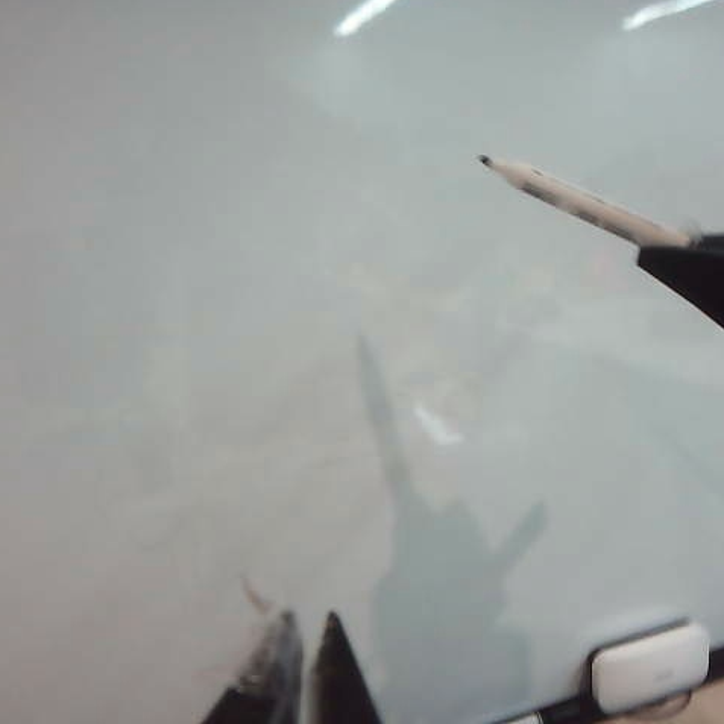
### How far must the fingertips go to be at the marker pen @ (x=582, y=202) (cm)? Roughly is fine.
33cm

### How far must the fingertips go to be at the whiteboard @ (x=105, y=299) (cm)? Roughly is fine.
42cm

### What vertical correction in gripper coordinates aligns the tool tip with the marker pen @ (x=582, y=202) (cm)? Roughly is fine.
down: 3cm

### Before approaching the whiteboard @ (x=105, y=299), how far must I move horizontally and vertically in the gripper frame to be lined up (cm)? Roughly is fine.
left: 18cm; down: 11cm

